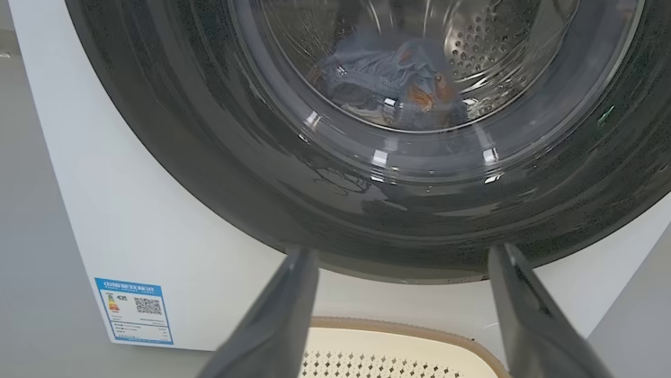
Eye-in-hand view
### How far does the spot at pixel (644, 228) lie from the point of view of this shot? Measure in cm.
about 38 centimetres

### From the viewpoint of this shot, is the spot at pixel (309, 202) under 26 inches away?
yes

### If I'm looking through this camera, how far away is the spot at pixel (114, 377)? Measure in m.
about 0.52 metres

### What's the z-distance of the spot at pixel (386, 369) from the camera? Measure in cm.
about 47 centimetres

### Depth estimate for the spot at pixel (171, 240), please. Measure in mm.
about 424 millimetres

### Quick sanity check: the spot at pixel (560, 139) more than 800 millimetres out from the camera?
no

